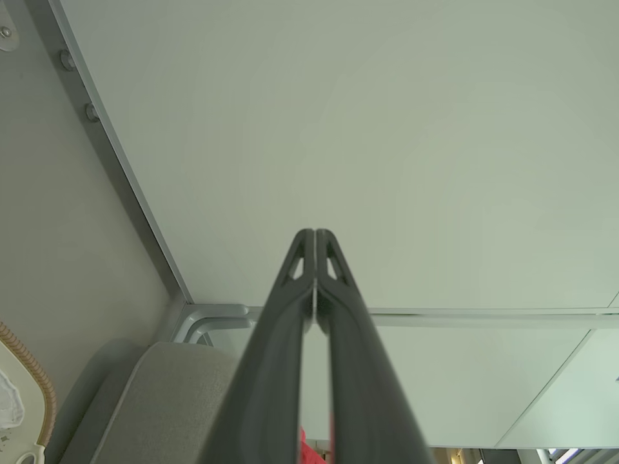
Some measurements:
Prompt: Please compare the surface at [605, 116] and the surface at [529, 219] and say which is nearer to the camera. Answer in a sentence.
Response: The surface at [605, 116] is in front.

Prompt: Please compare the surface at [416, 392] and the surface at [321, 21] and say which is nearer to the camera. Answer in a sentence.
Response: The surface at [321, 21] is in front.

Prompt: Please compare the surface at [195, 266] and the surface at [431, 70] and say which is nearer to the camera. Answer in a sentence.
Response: The surface at [431, 70] is in front.

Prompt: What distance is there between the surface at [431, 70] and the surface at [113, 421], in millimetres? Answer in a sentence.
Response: It comes to 801 millimeters.

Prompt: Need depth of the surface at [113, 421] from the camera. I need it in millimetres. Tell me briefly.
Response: Somewhere near 543 millimeters.

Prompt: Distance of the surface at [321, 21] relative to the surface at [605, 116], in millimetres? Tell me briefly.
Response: ~485 millimeters

